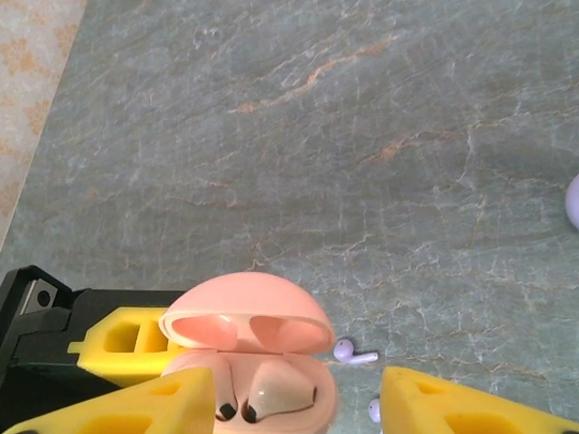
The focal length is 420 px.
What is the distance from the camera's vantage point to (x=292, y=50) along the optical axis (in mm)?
421

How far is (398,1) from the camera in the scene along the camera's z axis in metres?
0.372

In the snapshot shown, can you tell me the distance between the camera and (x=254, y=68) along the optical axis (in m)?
0.441

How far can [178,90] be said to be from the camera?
495mm

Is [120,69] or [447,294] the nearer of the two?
[447,294]

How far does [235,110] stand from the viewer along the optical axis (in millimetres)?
439

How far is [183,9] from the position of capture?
52.9 centimetres

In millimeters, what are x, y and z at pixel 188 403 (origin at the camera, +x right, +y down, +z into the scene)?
(-18, 33, 73)

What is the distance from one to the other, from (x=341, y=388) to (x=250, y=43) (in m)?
0.355

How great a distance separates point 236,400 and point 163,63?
49.7 centimetres

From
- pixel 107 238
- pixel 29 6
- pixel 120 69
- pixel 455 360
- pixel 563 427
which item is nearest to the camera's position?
pixel 563 427

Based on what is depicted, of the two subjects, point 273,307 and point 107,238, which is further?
point 107,238

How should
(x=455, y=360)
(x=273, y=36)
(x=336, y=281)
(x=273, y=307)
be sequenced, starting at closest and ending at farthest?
1. (x=273, y=307)
2. (x=455, y=360)
3. (x=336, y=281)
4. (x=273, y=36)

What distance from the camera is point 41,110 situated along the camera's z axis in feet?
2.306

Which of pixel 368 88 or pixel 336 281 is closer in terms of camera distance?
pixel 336 281

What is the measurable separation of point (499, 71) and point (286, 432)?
308 millimetres

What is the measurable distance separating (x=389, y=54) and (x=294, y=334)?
315 millimetres

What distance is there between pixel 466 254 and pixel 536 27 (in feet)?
0.578

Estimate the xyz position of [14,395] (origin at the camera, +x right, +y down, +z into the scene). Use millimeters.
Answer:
(-82, 54, 124)

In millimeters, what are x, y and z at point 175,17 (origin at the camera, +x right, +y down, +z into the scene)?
(-144, -251, 534)

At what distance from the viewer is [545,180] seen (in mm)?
278

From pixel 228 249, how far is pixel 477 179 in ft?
0.737

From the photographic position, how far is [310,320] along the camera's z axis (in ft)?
0.348
